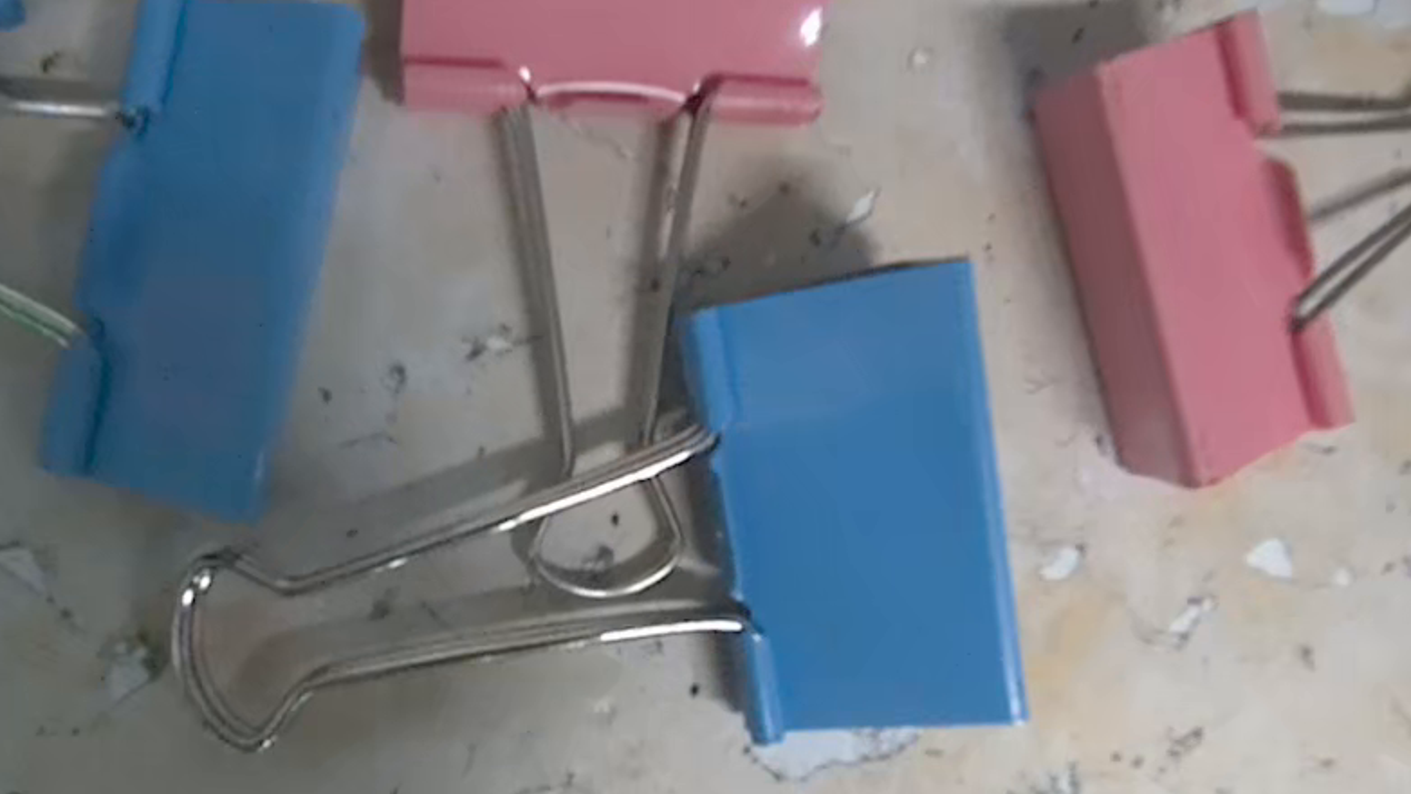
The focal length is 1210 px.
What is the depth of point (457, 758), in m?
0.148
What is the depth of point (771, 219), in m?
0.156
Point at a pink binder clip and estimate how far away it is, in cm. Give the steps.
Pixel: (1202, 287)
Opposite edges: (1244, 15), (1346, 423)
Size in the image = sqrt((1346 - 1244)^2 + (423 - 15)^2) = 421 px
True size ≈ 5.1 cm
Distance = focal length * true size / size in the image = 1210 * 5.1 / 421 = 14.7 cm
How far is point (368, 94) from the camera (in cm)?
14.3
